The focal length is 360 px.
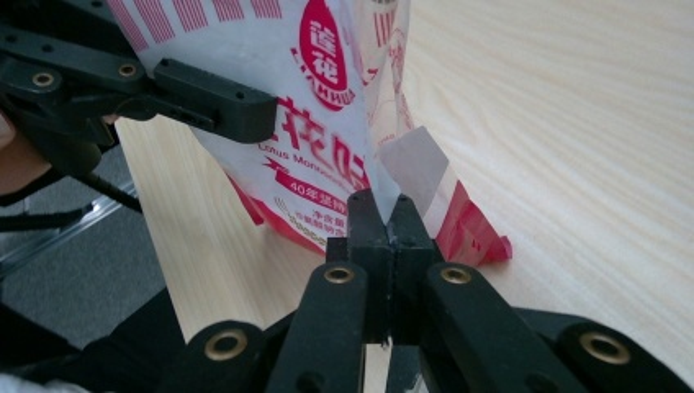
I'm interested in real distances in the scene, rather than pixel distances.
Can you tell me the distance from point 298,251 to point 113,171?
1.325 meters

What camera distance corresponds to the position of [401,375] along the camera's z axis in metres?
0.094

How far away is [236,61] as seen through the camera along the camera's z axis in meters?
0.114

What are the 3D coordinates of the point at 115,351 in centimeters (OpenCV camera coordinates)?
(-19.8, 13.3, 30.2)

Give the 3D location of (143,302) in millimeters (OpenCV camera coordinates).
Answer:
(-564, 295, 982)

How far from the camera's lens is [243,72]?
117mm

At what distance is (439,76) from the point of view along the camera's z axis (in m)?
0.299

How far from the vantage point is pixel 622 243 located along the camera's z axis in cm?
19.6

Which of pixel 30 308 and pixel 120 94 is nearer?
pixel 120 94

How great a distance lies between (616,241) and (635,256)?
11mm

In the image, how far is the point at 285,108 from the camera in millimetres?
124

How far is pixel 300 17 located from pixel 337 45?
0.082 feet

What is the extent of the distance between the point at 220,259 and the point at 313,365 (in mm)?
223

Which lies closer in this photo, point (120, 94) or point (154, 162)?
point (120, 94)

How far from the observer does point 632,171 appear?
217 millimetres

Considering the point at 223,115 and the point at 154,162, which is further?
the point at 154,162

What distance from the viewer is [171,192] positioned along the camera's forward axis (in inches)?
11.87
